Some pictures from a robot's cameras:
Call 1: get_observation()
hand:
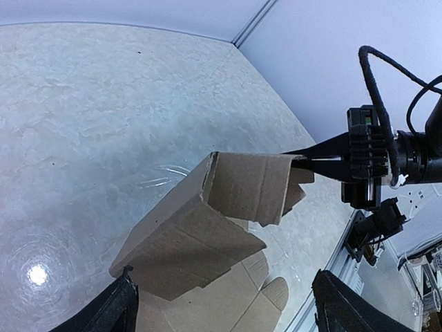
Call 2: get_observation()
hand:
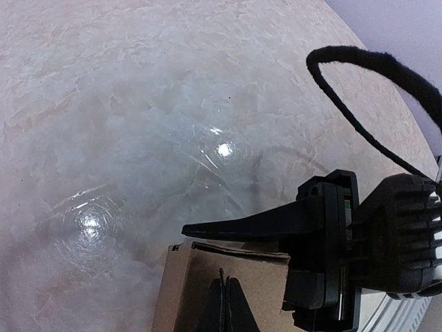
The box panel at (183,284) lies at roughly 9.7 cm from the camera.
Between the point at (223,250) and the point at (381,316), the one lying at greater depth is the point at (381,316).
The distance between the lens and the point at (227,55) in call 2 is 27.1 cm.
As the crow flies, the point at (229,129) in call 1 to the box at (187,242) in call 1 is 37.8 cm.
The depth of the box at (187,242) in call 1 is 13.1 cm.
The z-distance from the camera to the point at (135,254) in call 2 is 17.1 cm.
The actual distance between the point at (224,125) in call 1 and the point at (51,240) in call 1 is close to 37.6 cm.
